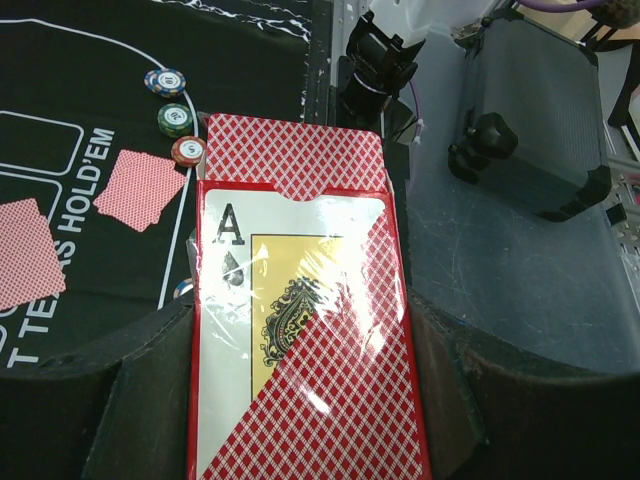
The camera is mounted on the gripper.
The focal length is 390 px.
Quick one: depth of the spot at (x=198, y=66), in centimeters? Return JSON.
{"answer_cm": 54.6}
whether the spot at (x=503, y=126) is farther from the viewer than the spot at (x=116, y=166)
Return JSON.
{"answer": true}
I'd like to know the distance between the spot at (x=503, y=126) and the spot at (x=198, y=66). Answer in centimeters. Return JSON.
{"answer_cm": 42.8}
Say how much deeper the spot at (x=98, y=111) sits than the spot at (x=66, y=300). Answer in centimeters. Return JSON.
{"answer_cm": 9.7}
